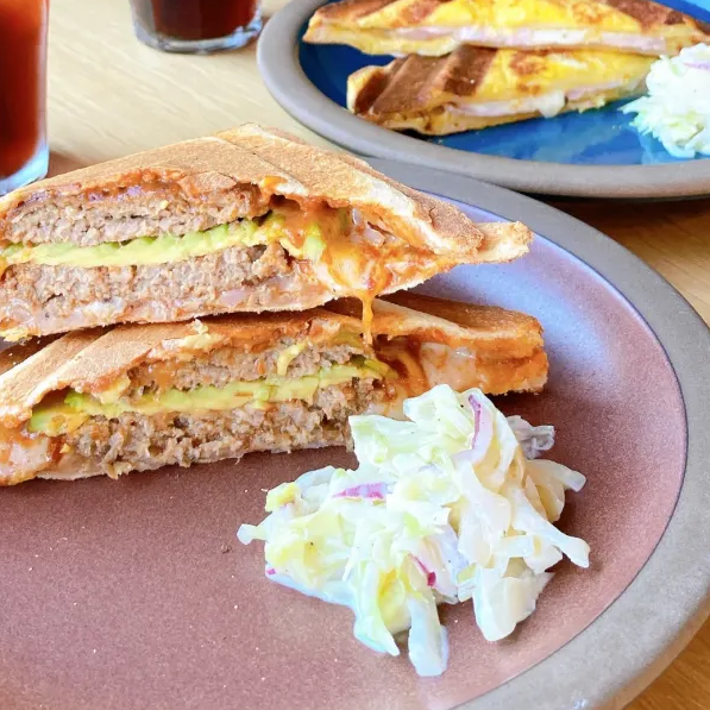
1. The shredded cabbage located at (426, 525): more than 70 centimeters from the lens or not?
Nope
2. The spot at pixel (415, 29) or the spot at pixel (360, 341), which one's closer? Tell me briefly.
The spot at pixel (360, 341) sits closer.
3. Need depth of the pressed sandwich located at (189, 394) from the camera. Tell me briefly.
Its depth is about 43.5 centimeters.
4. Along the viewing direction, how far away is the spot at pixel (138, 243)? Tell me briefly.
Maybe 44.1 centimeters.
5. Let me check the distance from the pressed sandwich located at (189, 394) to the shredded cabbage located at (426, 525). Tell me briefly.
Somewhere around 7.9 centimeters.
